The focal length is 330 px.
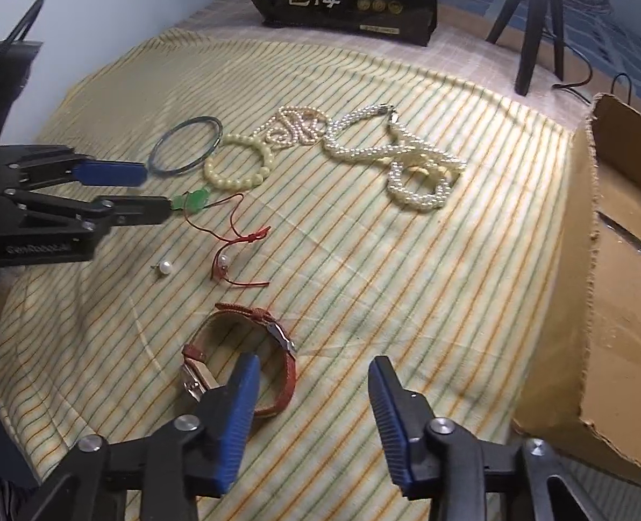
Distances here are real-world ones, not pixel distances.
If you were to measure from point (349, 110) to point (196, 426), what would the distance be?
258 mm

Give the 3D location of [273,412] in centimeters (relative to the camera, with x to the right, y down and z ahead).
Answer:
(-2.2, 7.1, 14.4)

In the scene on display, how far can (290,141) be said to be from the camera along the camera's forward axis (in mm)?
242

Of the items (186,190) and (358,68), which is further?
(358,68)

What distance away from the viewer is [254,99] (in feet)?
0.92

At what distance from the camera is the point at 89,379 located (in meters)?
0.17

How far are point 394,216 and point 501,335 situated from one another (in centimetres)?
9.6

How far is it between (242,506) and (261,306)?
0.11 metres

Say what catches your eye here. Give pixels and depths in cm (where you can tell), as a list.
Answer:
- watch [289,379]: 15.0 cm
- cardboard box [631,309]

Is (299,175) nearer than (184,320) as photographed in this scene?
No

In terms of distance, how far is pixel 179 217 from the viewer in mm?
221

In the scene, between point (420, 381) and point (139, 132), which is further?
point (139, 132)

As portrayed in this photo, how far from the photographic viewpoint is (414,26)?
303 millimetres

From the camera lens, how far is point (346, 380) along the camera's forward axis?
0.16m

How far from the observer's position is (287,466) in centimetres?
14.0

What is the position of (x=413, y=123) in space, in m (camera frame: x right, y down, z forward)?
(0.075, -0.111, 0.244)

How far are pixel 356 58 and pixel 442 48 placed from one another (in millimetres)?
117

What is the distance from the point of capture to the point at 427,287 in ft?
0.58
